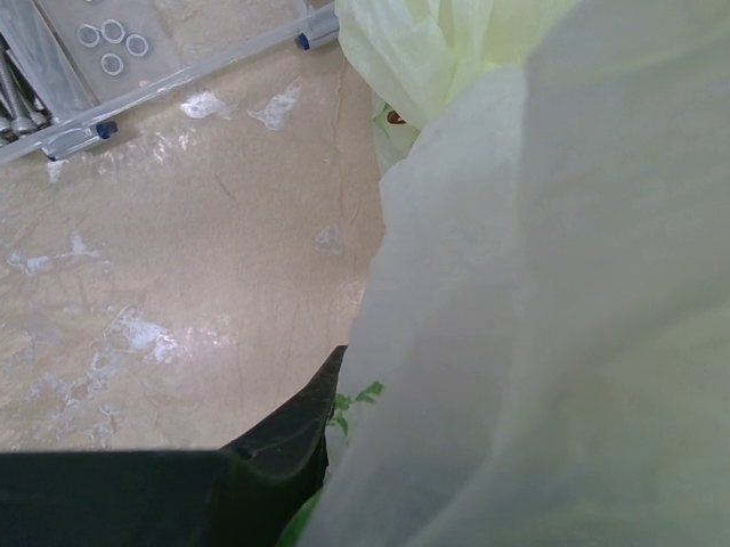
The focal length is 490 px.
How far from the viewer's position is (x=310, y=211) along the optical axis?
259 mm

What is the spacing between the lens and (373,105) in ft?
0.816

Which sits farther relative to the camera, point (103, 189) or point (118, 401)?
point (118, 401)

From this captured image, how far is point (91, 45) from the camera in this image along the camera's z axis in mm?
219

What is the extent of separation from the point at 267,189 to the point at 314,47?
7.3cm

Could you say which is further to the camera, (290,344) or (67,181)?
(290,344)

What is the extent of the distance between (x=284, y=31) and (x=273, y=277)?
0.398ft

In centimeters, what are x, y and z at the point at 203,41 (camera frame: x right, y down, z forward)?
(-7.4, -10.7, 22.8)

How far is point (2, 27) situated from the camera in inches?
8.01

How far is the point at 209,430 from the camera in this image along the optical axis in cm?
28.3

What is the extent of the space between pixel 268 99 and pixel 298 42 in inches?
1.19

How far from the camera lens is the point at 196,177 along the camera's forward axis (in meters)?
0.246

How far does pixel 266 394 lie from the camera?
282 millimetres

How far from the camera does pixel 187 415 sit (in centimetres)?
27.9

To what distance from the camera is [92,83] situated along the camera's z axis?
22.4cm

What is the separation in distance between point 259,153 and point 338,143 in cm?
4.0

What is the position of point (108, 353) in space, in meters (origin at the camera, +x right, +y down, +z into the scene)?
(-0.135, 0.043, 0.262)

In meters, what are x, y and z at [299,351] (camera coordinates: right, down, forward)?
(-0.037, 0.044, 0.279)

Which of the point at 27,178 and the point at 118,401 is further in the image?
the point at 118,401

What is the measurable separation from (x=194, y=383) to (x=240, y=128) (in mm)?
140

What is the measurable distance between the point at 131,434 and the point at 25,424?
5.3cm
